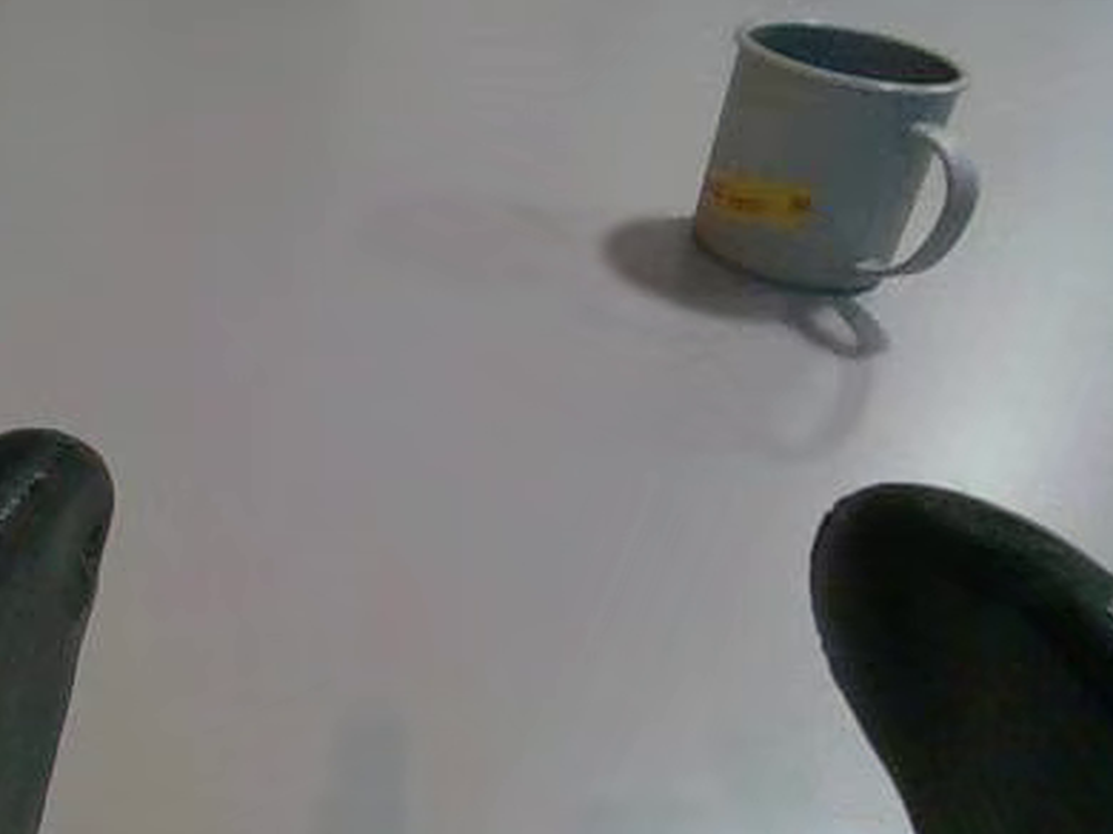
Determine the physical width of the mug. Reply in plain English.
I'd estimate 9.4cm.
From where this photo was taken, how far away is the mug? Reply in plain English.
That's 40.4cm.
